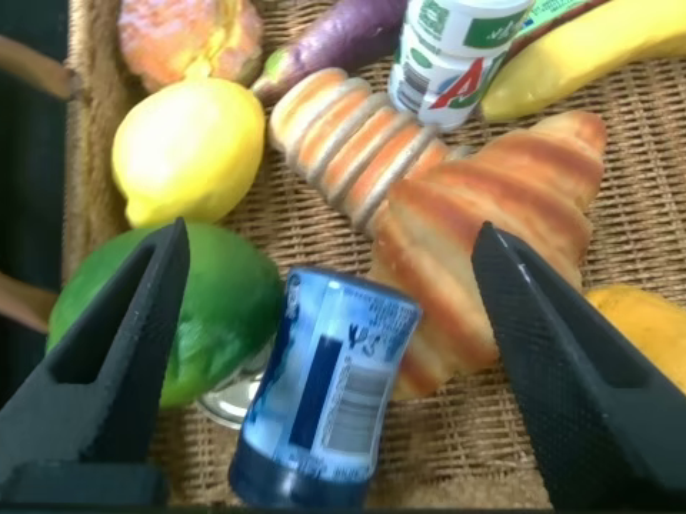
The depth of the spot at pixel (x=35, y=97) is 10.9 inches.
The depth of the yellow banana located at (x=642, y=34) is 10.1 inches.
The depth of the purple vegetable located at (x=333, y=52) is 10.0 inches.
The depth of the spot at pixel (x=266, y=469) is 5.6 inches.
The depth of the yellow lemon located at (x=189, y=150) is 7.9 inches.
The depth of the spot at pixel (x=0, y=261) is 9.7 inches.
